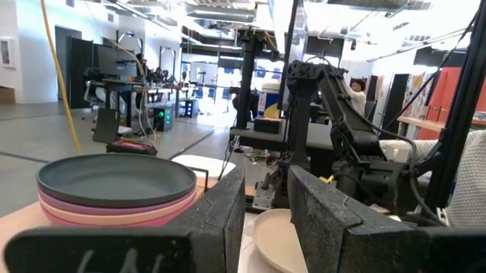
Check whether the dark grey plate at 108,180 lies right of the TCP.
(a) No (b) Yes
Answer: a
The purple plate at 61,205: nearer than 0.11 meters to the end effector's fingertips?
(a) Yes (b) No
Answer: b
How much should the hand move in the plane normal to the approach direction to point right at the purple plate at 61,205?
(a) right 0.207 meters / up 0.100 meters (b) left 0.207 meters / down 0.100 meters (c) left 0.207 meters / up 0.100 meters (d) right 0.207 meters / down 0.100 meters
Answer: b
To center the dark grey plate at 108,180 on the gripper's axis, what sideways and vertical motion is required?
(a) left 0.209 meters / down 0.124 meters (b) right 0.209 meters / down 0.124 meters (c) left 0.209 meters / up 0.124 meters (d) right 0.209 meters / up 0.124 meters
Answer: a
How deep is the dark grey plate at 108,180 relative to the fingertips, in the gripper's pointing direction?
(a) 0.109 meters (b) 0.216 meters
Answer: b
